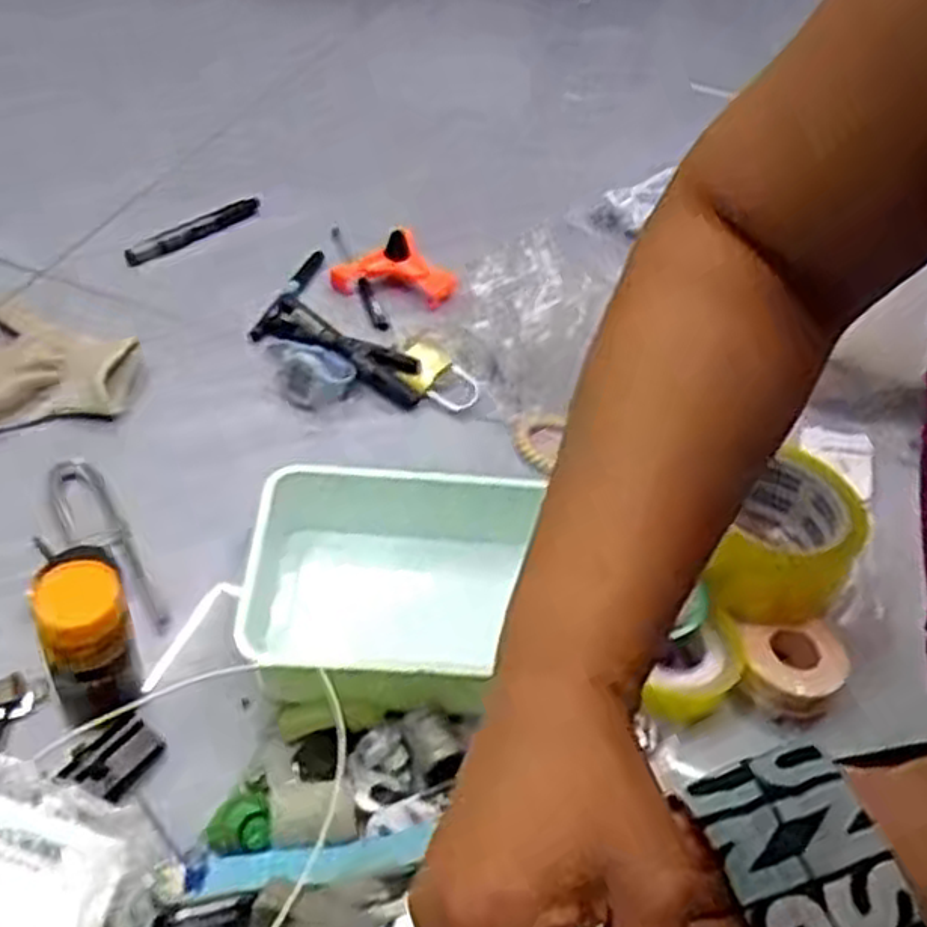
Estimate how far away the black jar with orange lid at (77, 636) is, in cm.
50.3
